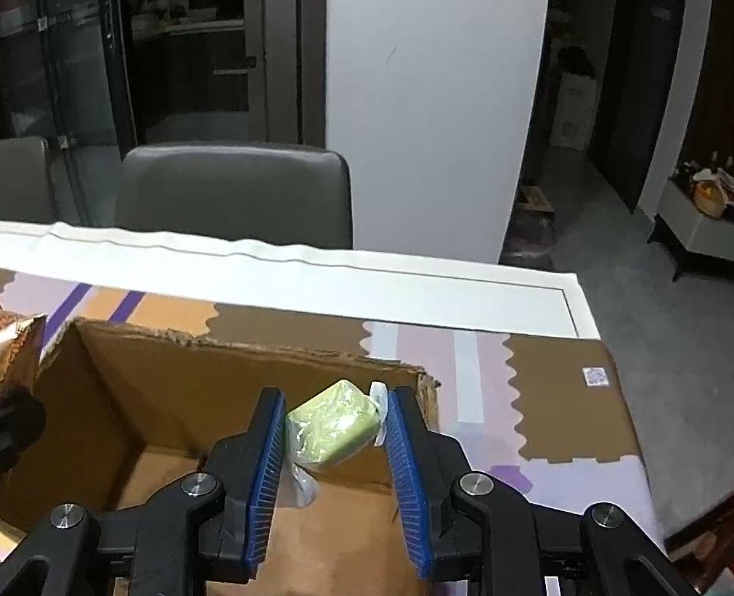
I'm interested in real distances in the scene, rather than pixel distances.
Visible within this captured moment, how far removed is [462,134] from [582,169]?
6.903 ft

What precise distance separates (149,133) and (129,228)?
109.22 inches

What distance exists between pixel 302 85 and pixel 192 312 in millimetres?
919

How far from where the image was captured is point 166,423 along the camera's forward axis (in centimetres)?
30.9

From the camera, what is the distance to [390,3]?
993 mm

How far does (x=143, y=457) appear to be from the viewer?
326mm

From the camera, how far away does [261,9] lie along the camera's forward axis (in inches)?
48.18

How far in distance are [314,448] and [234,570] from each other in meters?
0.053

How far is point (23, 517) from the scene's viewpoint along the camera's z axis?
7.33 inches

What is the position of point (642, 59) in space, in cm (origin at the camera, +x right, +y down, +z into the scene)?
(179.2, -147.9, 215.6)

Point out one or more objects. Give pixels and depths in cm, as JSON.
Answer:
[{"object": "green wrapped snack", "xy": [335, 422], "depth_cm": 11.9}, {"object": "white table", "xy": [257, 255], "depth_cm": 57.4}, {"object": "box", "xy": [184, 390], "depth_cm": 27.7}]

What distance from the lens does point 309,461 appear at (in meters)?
0.115

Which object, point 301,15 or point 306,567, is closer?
point 306,567

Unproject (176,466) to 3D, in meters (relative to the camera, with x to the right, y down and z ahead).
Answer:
(-0.151, 0.138, 0.322)

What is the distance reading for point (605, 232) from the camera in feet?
7.109

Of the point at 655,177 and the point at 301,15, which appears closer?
the point at 301,15

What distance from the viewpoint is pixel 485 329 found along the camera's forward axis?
49.3 centimetres

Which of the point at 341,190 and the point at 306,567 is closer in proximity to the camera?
the point at 306,567
